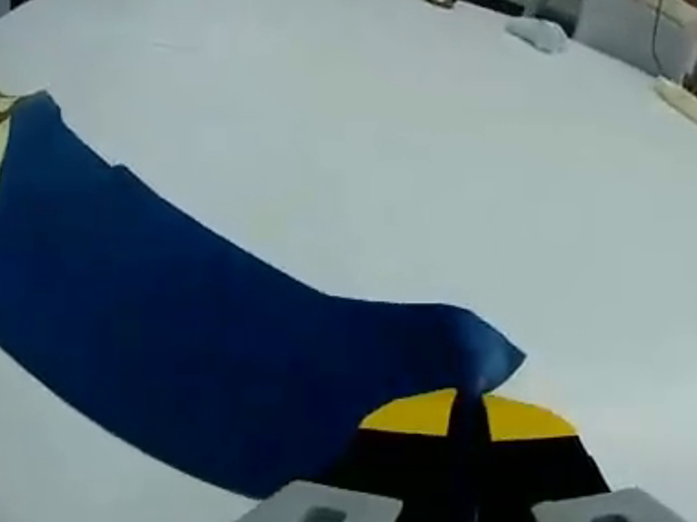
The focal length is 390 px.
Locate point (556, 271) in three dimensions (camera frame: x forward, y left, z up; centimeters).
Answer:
(21.8, -12.9, -0.9)

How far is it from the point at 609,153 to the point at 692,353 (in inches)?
10.25

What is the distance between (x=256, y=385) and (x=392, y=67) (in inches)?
14.26

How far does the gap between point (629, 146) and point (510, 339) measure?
0.369 metres

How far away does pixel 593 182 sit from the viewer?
0.967 feet

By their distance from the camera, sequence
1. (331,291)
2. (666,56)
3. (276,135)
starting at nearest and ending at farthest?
1. (331,291)
2. (276,135)
3. (666,56)

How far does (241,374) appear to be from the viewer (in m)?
0.150

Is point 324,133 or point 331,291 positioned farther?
point 324,133

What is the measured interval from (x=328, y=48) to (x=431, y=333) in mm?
371

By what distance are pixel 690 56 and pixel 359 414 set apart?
1.372 m

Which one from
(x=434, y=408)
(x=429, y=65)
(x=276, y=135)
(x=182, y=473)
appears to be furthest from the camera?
(x=429, y=65)

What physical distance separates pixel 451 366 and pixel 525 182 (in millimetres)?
204

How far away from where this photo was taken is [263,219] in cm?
21.7

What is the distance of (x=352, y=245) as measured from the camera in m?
0.214

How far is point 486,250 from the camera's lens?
223mm

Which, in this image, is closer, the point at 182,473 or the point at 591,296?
the point at 182,473

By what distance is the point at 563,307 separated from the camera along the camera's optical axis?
199mm

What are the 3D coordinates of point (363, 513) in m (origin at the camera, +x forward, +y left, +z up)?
(0.060, 0.001, -0.045)

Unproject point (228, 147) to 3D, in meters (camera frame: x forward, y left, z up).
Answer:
(0.254, 0.087, 0.074)

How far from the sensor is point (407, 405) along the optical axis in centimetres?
10.2

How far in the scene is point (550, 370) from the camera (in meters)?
0.172

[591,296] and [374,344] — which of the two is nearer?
[374,344]

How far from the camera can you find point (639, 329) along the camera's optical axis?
0.191 metres
